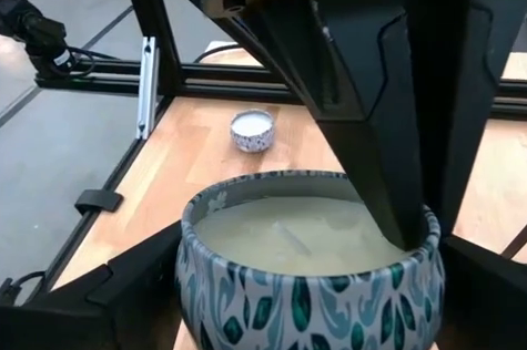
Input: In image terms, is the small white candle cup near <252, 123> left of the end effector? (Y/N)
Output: Y.
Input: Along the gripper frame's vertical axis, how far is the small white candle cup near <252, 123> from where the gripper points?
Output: Down: 0.055 m.
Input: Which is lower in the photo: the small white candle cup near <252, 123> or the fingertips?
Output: The fingertips.
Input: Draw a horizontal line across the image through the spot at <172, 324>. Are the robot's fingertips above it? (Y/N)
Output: Y.
